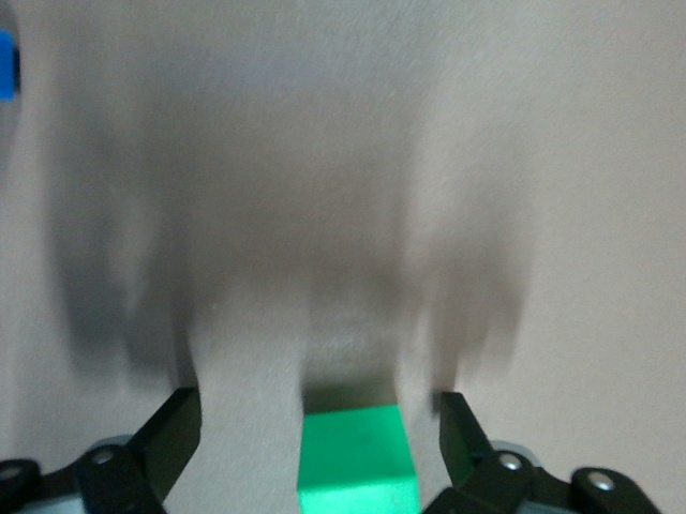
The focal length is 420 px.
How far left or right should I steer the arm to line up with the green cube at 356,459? Something like 0.013 m right.
